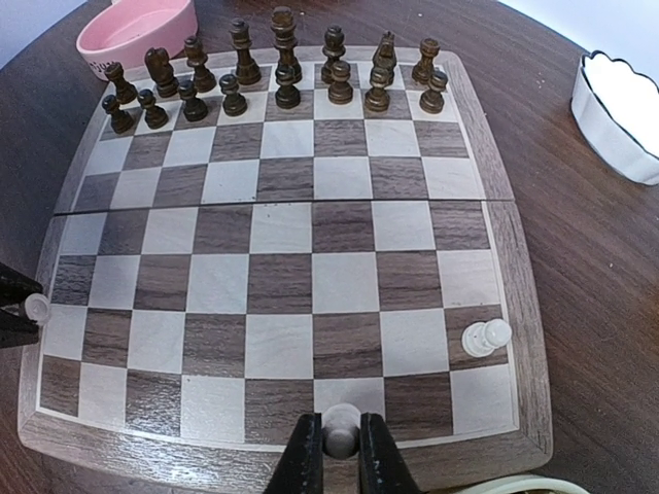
Operator: Looking at this photo, is the surface at <376, 456> farther from the camera than the surface at <301, 284>?
Robot: No
Operator: How much more distant from the viewpoint is the surface at <429, 97> than the surface at <173, 227>? Tell me briefly.
Robot: Close to 0.028 meters.
Operator: Is the distance from the camera to the surface at <261, 294> greater than the distance to the surface at <183, 104>?
Robot: No
Operator: Please report the distance between the lens and the surface at <538, 265>. Answer in a sentence.
Robot: It's 0.192 meters away.
